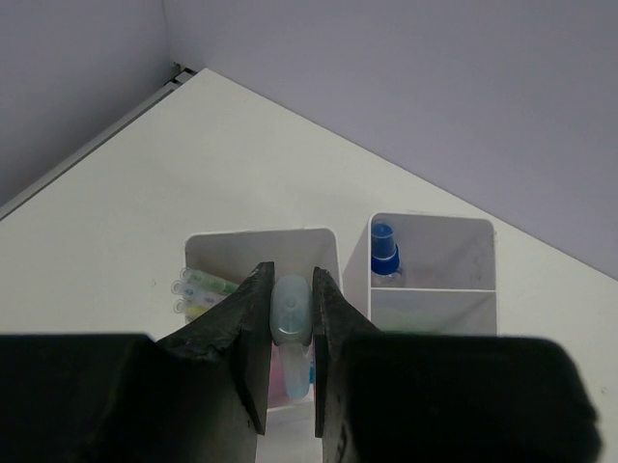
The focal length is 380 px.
1. Along the viewing direction, how far away is the point at (139, 134)?
0.431 m
2. Along the viewing direction, how far away is the point at (466, 114)?
0.384 m
3. In this picture, how far from the camera is the point at (580, 287)?
0.422 m
4. Tell me how far into the scene the point at (589, 74) sits, measured from the camera.
0.310 m
5. Which is at a greater distance from the camera, the point at (504, 28) or the point at (318, 260)?
the point at (504, 28)
6. How far is the point at (404, 249) from where the picture was taken?
0.290 m
7. Calculate the distance from the point at (318, 260) to the point at (466, 114).
0.247 m
8. How far is the point at (589, 74) away from the point at (404, 249)?
0.216 m
